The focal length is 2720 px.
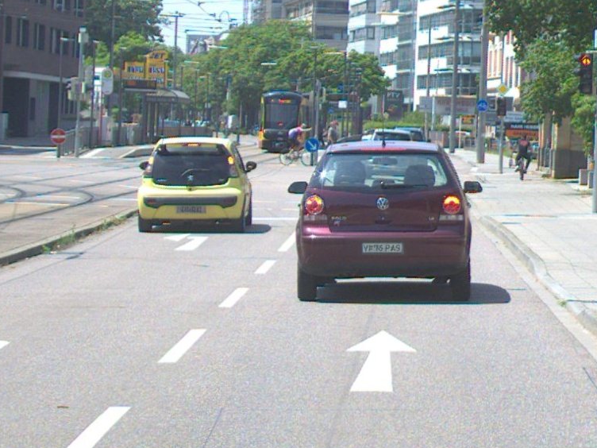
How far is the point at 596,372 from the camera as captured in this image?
56.0 feet

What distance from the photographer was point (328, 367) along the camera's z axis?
1743 cm

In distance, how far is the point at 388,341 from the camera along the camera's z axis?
1954 centimetres

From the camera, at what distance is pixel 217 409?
1483 cm

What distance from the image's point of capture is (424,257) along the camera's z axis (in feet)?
79.5

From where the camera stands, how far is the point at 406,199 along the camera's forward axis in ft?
79.3

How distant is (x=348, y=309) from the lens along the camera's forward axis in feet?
76.7

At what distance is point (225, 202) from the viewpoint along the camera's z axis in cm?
4110
